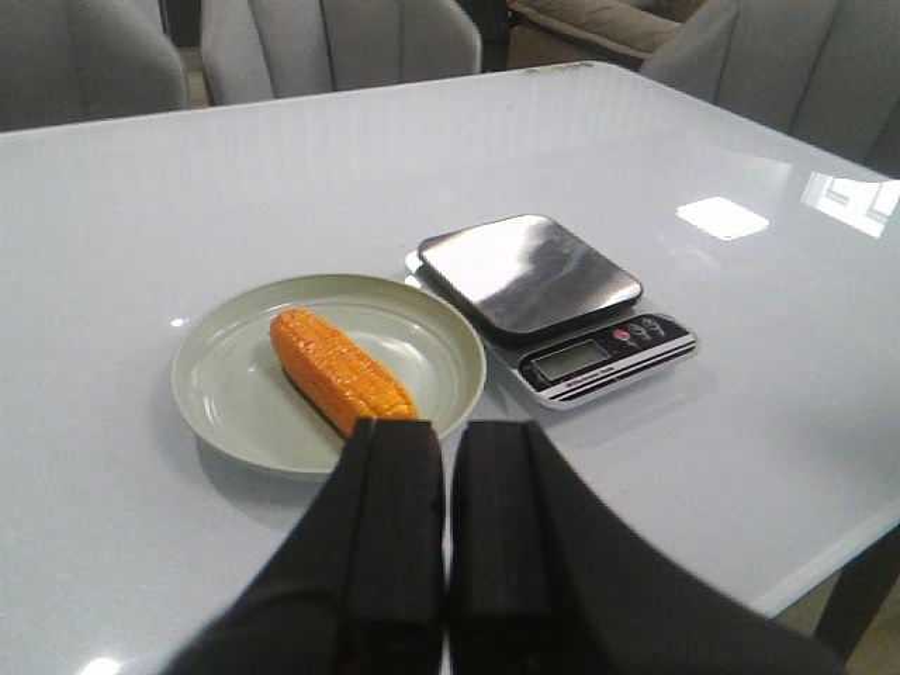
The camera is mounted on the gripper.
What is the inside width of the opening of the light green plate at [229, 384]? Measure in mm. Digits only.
182
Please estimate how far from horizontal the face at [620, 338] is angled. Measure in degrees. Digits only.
3
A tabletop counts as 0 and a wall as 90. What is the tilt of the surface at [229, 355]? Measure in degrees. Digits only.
18
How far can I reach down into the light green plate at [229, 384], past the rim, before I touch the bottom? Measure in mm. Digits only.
22
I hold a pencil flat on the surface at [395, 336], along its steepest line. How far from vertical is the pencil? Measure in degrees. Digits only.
83
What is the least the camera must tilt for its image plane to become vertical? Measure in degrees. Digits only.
38
